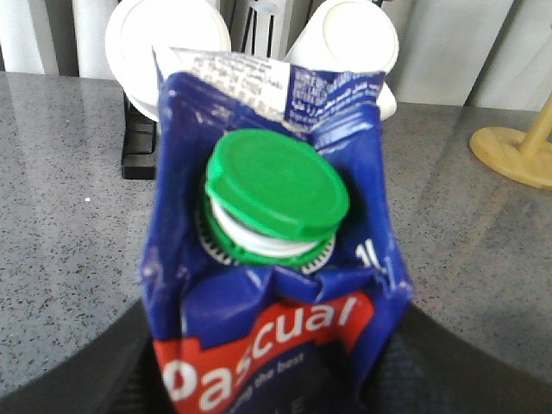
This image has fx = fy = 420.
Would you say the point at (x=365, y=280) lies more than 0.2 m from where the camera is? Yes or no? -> no
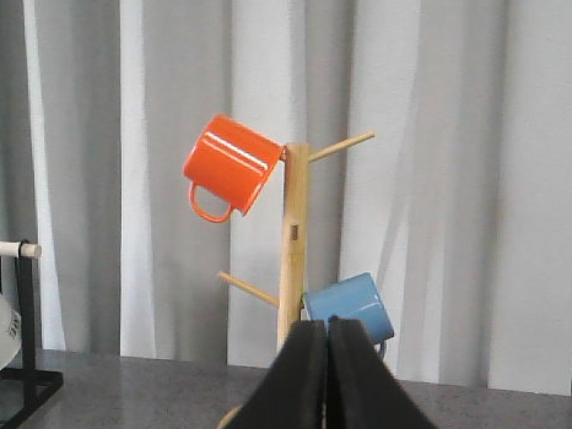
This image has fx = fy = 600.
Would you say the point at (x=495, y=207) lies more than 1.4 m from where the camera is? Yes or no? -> no
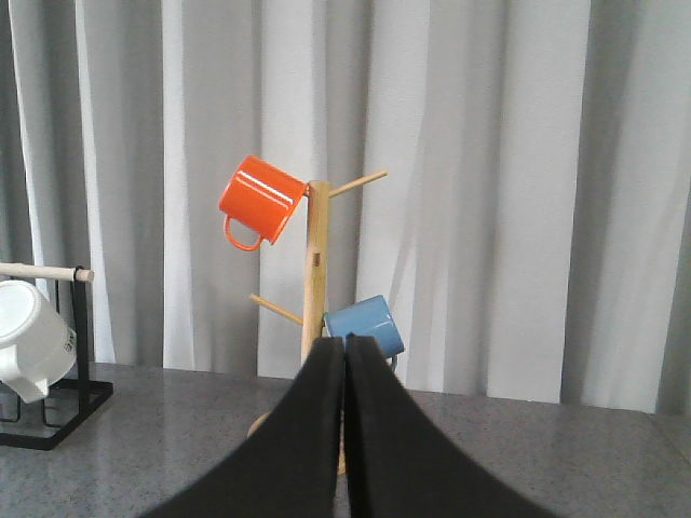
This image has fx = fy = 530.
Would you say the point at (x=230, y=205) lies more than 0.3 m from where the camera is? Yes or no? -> yes
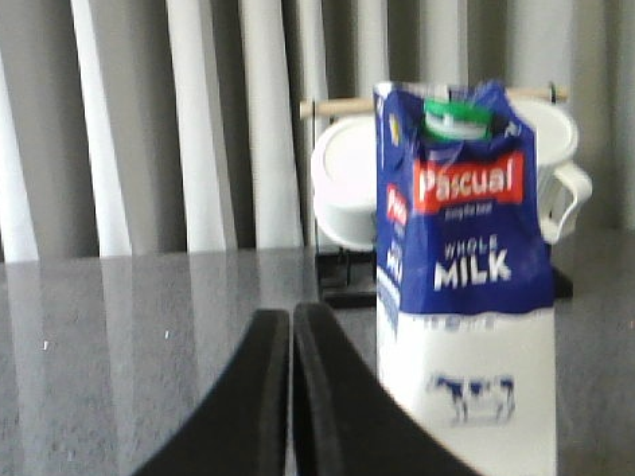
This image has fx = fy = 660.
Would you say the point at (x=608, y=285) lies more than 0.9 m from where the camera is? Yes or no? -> no
